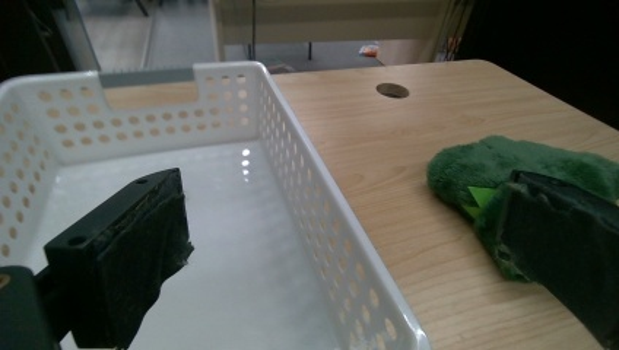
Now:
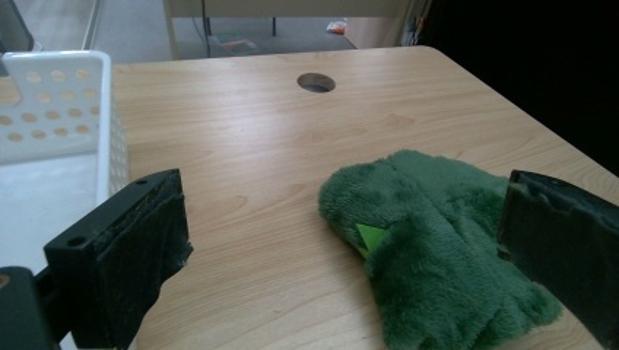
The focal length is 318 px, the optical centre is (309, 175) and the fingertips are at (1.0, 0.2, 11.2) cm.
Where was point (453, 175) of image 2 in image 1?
[541, 151]
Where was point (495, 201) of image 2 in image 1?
[584, 168]
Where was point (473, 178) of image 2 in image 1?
[559, 153]
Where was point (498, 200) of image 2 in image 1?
[587, 166]
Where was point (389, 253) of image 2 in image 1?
[499, 205]
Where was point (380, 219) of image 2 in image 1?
[489, 181]
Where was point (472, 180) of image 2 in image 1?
[558, 154]
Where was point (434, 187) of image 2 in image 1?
[528, 158]
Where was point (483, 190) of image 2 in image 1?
[572, 159]
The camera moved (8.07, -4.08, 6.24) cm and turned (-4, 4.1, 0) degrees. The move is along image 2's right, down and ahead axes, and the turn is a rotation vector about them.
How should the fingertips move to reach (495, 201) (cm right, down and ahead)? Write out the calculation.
Match in image 1: (584, 168)
Lens distortion: small
Without the rotation = (584, 168) rotated by (4, -4.1, 0) degrees = (547, 147)
Disparity in y = 147 - 201 = -54 px
Pixels from centre = 147 - 175 = -28 px
Depth = (focal length × move down - pixels from centre × move ahead) / disparity = (318 × (-4.08) - (-28) × 6.24) / (-54) = (-1297.44 - (-174.72)) / (-54) = -1122.72 / (-54) = 20.8 cm
Right of the camera = (x - centre x) × depth / focal length = (495 - 309) × 20.8 / 318 = 12.2 cm
Down from the camera = (y - centre y) × depth / focal length = (201 - 175) × 20.8 / 318 = 1.7 cm
From the fingertips = (right, down, depth) - fingertips = (12.2, 1.7, 20.8) - (1.0, 0.2, 11.2) = (11.2, 1.5, 9.6) cm
If I closed now, would that point be between the fingertips? no
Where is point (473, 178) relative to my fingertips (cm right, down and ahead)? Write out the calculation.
Match in image 1: (559, 153)
Lens distortion: small
Without the rotation = (559, 153) rotated by (4, -4.1, 0) degrees = (526, 132)
Disparity in x = 526 - 473 = 53 px
Pixels from centre = 526 - 309 = 217 px
Depth = (focal length × move right - pixels from centre × move ahead) / disparity = (318 × 8.07 - 217 × 6.24) / 53 = (2566.26 - 1354.08) / 53 = 1212.18 / 53 = 22.9 cm
Right of the camera = (x - centre x) × depth / focal length = (473 - 309) × 22.9 / 318 = 11.8 cm
Down from the camera = (y - centre y) × depth / focal length = (178 - 175) × 22.9 / 318 = 0.2 cm
From the fingertips = (right, down, depth) - fingertips = (11.8, 0.2, 22.9) - (1.0, 0.2, 11.2) = (10.8, 0.0, 11.7) cm
If I closed now, would that point be between the fingertips? no
